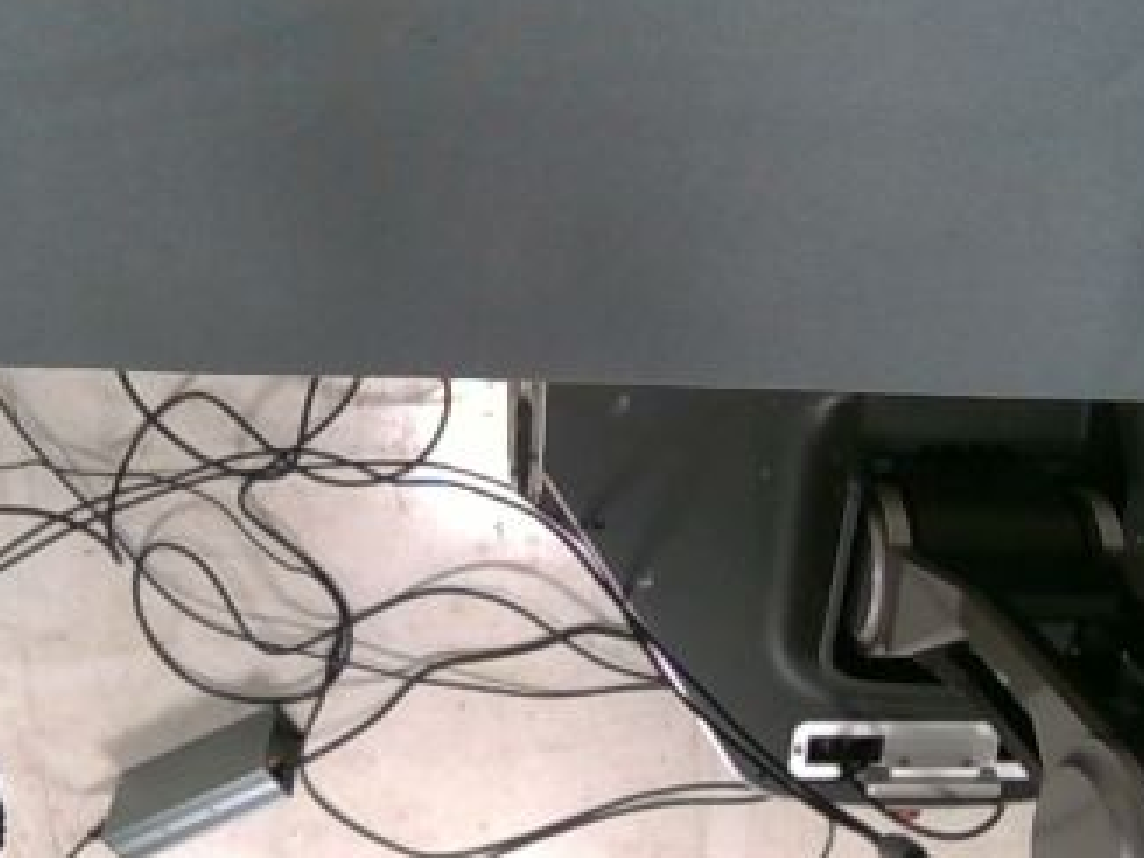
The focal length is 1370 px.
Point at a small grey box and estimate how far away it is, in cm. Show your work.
Location: (236, 768)
Opposite edges: (106, 826), (299, 741)
Apparent size = √((299 - 106)² + (826 - 741)²) = 211 px
Physical size ≈ 21.5 cm
Depth = focal length · physical size / apparent size = 1370 · 21.5 / 211 = 139.6 cm
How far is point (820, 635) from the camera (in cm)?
100.9
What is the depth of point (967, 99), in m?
0.238
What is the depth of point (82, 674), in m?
1.414
